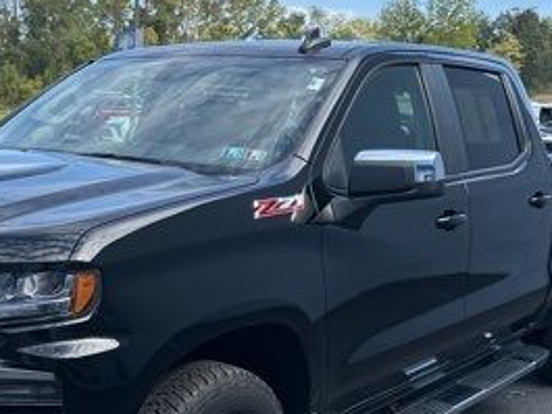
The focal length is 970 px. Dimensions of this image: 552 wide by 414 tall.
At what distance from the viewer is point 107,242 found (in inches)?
102

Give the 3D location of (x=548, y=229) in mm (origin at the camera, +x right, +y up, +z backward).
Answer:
(1452, -130, -5372)

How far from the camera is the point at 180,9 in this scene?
68.4 metres

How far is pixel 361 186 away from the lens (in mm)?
3417

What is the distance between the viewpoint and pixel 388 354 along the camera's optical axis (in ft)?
12.7

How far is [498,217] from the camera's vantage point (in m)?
4.74

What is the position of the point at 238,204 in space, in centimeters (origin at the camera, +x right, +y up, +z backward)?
(-12, 1, -305)

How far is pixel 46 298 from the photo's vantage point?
2.49m

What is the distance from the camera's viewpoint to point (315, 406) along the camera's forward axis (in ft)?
11.3

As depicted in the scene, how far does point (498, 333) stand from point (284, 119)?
201 centimetres

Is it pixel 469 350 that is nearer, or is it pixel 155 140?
pixel 155 140

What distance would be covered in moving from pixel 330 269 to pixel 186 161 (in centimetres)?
65

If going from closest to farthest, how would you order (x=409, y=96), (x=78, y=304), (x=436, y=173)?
(x=78, y=304) < (x=436, y=173) < (x=409, y=96)

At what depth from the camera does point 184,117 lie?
150 inches

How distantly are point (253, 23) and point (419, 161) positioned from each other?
223 ft

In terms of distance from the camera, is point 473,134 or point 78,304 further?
point 473,134

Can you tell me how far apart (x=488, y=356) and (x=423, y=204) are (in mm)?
1399

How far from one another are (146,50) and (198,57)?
0.49 meters

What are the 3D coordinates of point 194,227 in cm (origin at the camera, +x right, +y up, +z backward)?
(-24, -6, -287)

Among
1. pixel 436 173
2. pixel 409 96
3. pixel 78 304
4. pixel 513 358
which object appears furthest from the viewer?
pixel 513 358

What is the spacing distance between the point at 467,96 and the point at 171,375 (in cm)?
251

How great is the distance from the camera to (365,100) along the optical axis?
12.7ft

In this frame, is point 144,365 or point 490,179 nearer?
point 144,365
